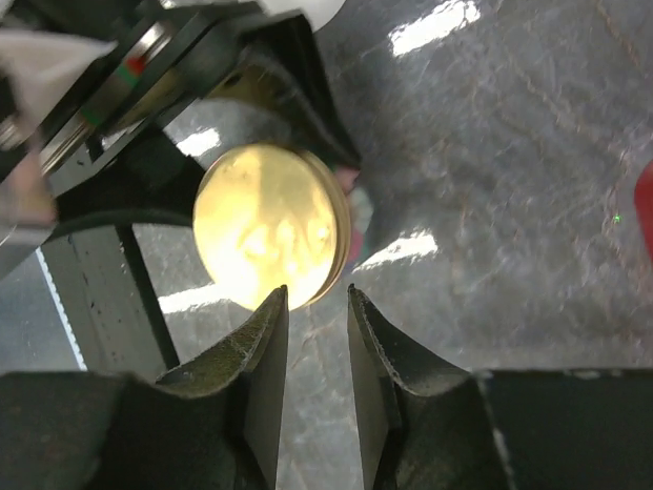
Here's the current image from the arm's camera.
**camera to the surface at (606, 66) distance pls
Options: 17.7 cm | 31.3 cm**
17.7 cm

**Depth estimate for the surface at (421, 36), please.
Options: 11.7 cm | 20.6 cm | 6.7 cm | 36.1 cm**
20.6 cm

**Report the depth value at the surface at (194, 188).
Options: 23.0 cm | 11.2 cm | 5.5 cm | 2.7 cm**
23.0 cm

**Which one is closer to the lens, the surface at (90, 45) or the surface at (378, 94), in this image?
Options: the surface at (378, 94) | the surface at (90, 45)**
the surface at (90, 45)

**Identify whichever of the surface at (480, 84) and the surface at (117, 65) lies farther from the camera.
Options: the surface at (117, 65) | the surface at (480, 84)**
the surface at (480, 84)

